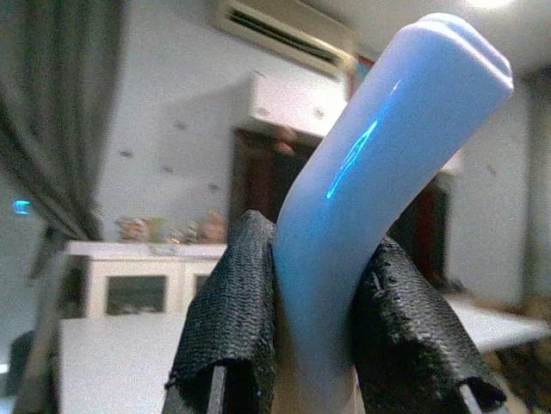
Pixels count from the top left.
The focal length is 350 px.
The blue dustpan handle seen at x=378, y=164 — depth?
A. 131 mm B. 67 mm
B
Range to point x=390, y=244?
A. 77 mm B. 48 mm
A
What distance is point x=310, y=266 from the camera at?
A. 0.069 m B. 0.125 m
A
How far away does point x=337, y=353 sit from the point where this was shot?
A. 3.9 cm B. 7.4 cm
B
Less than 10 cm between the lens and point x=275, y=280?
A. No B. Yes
B
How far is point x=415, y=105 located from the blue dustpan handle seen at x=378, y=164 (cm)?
1.3 cm
